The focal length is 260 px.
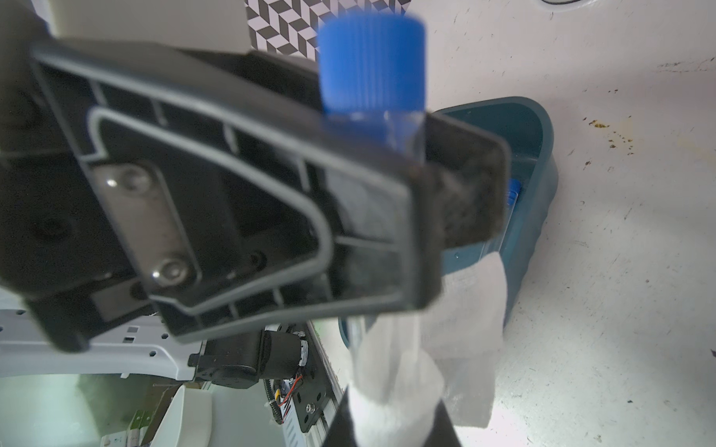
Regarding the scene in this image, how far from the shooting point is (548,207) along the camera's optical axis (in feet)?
0.67

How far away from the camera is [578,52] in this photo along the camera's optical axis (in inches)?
9.73

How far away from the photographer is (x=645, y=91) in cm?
19.3

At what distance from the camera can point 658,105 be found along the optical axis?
18.4cm

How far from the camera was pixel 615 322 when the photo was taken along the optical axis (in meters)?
0.16

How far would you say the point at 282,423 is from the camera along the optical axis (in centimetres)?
39.2

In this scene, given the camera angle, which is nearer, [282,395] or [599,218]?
[599,218]

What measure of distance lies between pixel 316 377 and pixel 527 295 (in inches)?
11.21

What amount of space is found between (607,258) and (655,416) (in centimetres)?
8.9

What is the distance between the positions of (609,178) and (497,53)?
217 mm

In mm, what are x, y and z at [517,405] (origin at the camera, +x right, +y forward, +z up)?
(119, 186, -127)

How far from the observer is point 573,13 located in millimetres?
266

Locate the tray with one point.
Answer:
[537,155]

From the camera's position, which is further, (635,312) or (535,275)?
(535,275)

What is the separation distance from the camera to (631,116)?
0.19m

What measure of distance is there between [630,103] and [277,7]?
539 millimetres

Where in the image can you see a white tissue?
(460, 351)

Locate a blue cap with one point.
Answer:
[513,188]

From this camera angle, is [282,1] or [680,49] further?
[282,1]

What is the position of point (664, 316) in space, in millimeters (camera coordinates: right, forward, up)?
(185, 145, -52)
